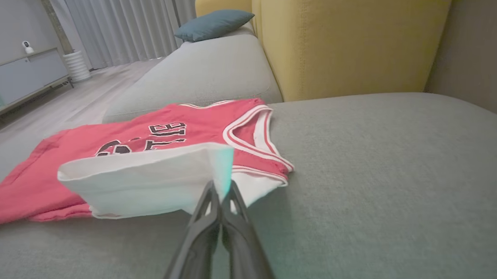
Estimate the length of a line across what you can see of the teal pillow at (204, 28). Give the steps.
True span ≈ 54.0 cm
Edges: (178, 38), (248, 12)
Span in the image = √((248 - 178)² + (38 - 12)²) = 75 px
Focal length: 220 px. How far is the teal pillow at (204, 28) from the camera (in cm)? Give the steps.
Distance from the camera = focal length × true span / span in the image = 220 × 54.0 / 75 = 158.4 cm
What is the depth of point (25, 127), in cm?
191.3
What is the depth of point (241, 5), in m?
2.382
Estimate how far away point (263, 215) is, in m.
0.213
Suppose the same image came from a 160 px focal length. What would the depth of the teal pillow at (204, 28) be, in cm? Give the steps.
Distance from the camera = focal length × true span / span in the image = 160 × 54.0 / 75 = 115.2 cm
